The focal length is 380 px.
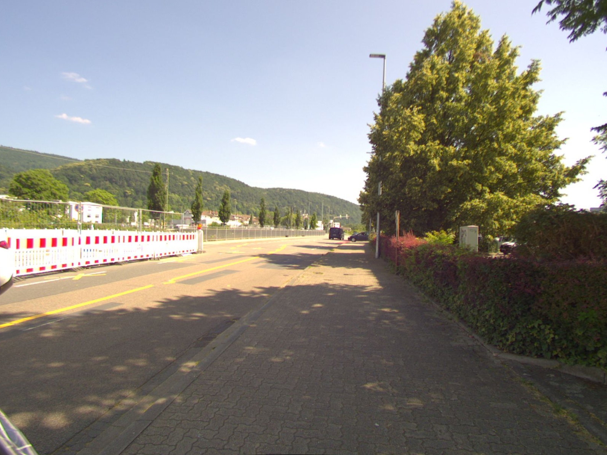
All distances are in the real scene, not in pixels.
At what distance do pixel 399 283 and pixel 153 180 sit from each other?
24.1 metres

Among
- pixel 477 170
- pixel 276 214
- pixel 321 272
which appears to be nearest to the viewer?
pixel 321 272

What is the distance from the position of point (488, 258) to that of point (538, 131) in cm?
1307

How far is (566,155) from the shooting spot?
17.8 metres

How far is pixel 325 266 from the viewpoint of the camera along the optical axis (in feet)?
50.7

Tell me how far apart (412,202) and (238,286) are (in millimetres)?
9156

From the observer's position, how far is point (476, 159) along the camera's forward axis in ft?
48.4

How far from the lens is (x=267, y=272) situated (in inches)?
520

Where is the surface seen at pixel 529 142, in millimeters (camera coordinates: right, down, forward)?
(9665, -3536, 16503)

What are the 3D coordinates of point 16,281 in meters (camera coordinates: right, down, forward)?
(-4.49, 0.82, 5.79)

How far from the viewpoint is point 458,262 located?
6.14 metres

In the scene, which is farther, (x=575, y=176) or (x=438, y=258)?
(x=575, y=176)

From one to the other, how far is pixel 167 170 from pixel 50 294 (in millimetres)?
49907

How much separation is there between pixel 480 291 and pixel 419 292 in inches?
151

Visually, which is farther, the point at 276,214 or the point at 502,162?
the point at 276,214

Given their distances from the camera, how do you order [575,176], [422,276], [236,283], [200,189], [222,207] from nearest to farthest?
1. [422,276]
2. [236,283]
3. [575,176]
4. [200,189]
5. [222,207]

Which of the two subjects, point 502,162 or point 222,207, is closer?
point 502,162

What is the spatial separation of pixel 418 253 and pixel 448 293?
144cm

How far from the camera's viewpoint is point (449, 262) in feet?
22.0

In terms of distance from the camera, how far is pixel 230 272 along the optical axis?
12584 millimetres

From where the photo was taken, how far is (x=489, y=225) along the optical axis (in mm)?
13805

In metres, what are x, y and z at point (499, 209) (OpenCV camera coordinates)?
(7.09, -0.64, 13.94)

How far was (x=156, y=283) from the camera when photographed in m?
9.47
